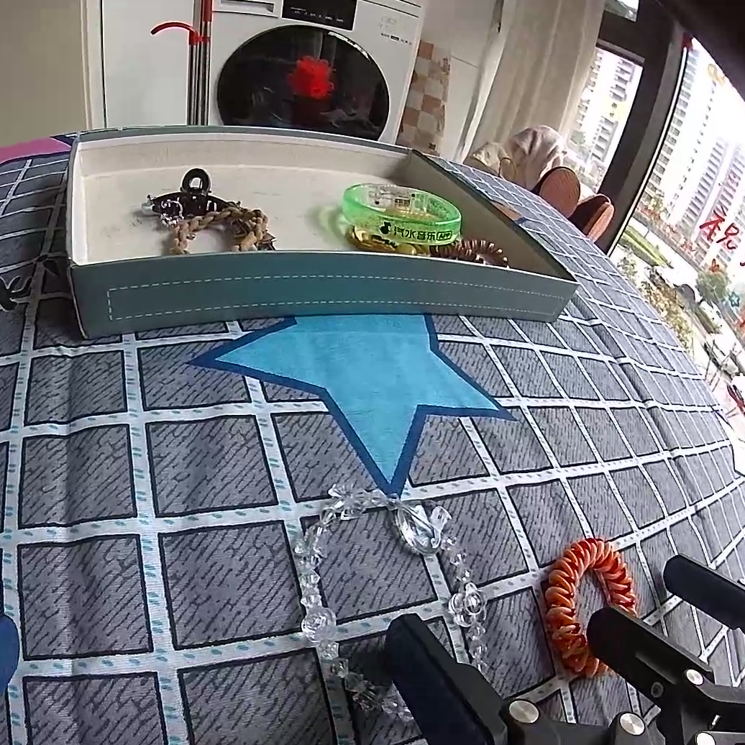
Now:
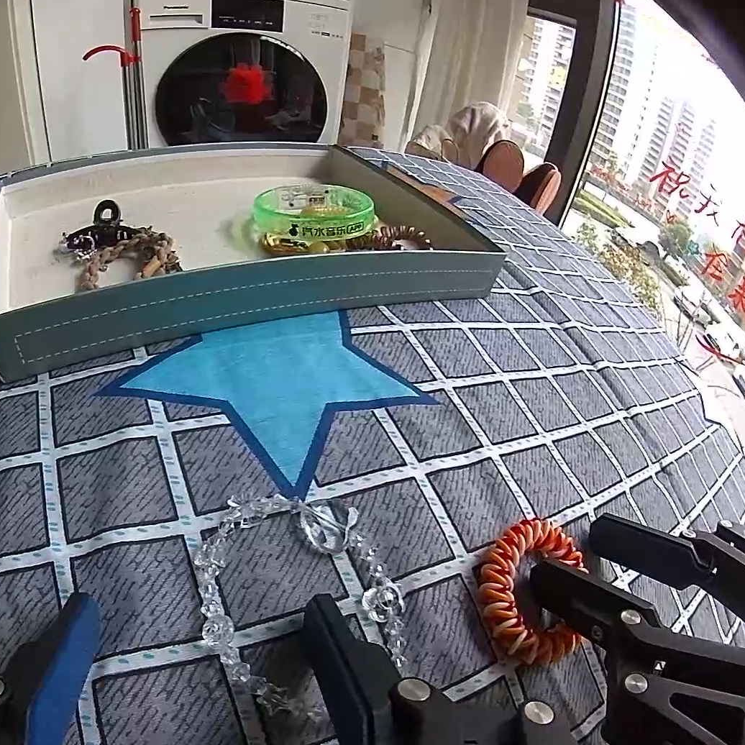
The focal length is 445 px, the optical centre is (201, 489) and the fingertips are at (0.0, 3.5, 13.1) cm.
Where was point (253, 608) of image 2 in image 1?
[351, 602]
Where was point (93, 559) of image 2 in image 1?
[185, 539]
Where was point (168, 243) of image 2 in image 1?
[263, 220]
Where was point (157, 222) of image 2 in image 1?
[244, 199]
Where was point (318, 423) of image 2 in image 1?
[411, 424]
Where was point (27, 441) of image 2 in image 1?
[112, 400]
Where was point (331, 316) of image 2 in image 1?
[417, 319]
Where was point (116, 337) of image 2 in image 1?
[212, 307]
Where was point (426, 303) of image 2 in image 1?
[502, 319]
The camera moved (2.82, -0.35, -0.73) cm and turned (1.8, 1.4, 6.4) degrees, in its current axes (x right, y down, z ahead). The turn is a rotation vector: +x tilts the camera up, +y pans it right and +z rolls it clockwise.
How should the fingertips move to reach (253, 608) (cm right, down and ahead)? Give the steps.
Same point in image 1: (351, 602)
Lens distortion: small
Without the rotation = (351, 602) rotated by (-1.8, -1.4, -6.4) degrees = (353, 599)
Shift in x = 353 - 253 = 100 px
Pixels from centre = 353 - 201 = 152 px
Depth = (focal length * move right - pixels from centre * move ahead) / shift = (445 * 2.82 - 152 * (-0.73)) / 100 = (1254.9 - (-110.96)) / 100 = 1365.86 / 100 = 13.7 cm
Right of the camera: about 1.7 cm
Down from the camera: about 3.8 cm
Offset = (right, down, depth) - fingertips = (1.7, 3.8, 13.7) - (0.0, 3.5, 13.1) = (1.7, 0.3, 0.6) cm
Between the fingers? yes
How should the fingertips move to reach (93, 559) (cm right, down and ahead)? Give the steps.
Same point in image 1: (185, 539)
Lens distortion: small
Without the rotation = (185, 539) rotated by (-1.8, -1.4, -6.4) degrees = (181, 555)
Shift in x = 181 - 93 = 88 px
Pixels from centre = 181 - 201 = -20 px
Depth = (focal length * move right - pixels from centre * move ahead) / shift = (445 * 2.82 - (-20) * (-0.73)) / 88 = (1254.9 - 14.6) / 88 = 1240.3 / 88 = 14.1 cm
Right of the camera = (x - centre x) * depth / focal length = (93 - 201) * 14.1 / 445 = -3.4 cm
Down from the camera = (y - centre y) * depth / focal length = (559 - 489) * 14.1 / 445 = 2.2 cm
Offset = (right, down, depth) - fingertips = (-3.4, 2.2, 14.1) - (0.0, 3.5, 13.1) = (-3.4, -1.3, 1.0) cm
Between the fingers? maybe
